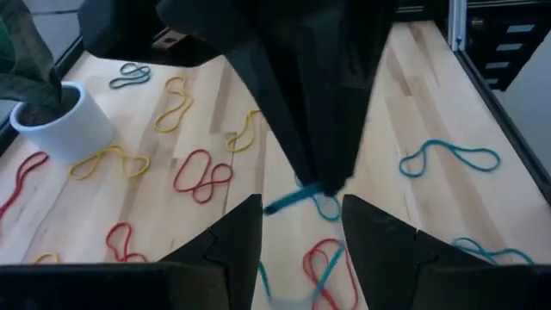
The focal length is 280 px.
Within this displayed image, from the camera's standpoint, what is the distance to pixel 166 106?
45.6 cm

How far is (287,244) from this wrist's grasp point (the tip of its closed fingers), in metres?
0.21

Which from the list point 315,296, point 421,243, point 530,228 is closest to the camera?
point 421,243

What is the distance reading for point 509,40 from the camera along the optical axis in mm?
563

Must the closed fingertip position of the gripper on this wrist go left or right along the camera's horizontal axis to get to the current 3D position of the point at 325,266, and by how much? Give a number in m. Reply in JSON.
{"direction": "right", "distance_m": 0.038}

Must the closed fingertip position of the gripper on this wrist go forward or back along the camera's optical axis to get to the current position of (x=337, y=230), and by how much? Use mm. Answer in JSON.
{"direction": "forward", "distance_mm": 196}

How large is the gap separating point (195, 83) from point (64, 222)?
0.929ft

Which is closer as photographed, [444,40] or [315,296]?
[315,296]

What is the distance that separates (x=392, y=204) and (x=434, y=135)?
0.13m

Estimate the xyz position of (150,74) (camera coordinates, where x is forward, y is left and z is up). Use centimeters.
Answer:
(51.3, 23.6, 15.4)

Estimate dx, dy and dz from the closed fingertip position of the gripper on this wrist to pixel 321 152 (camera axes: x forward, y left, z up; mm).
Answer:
(-26, -3, 20)

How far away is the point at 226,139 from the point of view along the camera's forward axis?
40.0 cm

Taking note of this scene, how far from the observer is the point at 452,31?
0.49m

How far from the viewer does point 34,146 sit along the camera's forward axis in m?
0.42

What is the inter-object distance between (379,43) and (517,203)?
1.079 feet

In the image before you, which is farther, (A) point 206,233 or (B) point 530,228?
(B) point 530,228

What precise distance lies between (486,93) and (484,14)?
0.23 metres

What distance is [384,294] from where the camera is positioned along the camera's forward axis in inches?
2.87

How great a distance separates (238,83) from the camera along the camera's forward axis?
18.78 inches

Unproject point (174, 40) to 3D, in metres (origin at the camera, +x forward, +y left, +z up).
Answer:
(0.134, 0.050, 0.057)

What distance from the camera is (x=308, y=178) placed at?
9.0cm

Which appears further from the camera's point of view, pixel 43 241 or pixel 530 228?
pixel 43 241

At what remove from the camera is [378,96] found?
0.43 m

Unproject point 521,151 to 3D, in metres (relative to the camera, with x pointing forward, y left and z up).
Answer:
(0.344, -0.304, 0.007)

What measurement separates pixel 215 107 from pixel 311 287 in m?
0.30

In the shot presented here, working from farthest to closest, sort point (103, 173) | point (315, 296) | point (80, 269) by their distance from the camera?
point (103, 173) → point (315, 296) → point (80, 269)

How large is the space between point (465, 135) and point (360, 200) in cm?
35.1
